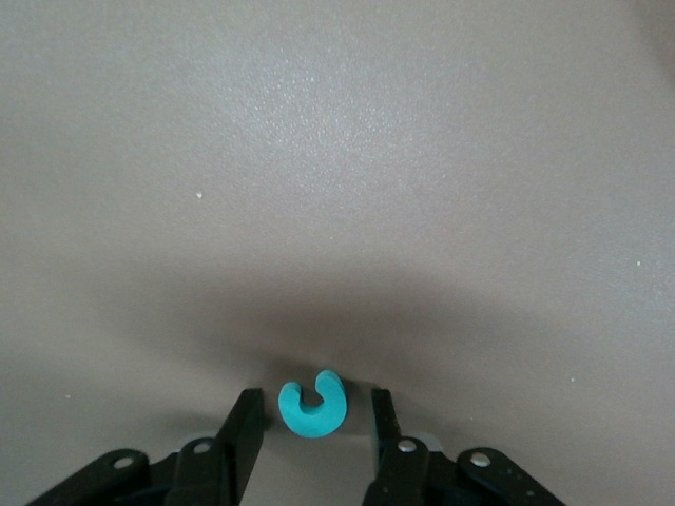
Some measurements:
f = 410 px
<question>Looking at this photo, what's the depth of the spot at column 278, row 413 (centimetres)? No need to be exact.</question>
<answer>Roughly 15cm.</answer>
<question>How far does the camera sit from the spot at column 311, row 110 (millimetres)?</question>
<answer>It's roughly 143mm from the lens.</answer>
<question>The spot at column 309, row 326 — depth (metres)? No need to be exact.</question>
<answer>It's about 0.15m away.</answer>
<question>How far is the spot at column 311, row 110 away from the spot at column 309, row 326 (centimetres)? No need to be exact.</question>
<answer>Just about 8cm.</answer>
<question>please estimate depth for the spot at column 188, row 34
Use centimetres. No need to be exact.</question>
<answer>The camera is 14cm from the spot at column 188, row 34.</answer>
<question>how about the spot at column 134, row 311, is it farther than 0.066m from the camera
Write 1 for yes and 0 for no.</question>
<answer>1</answer>
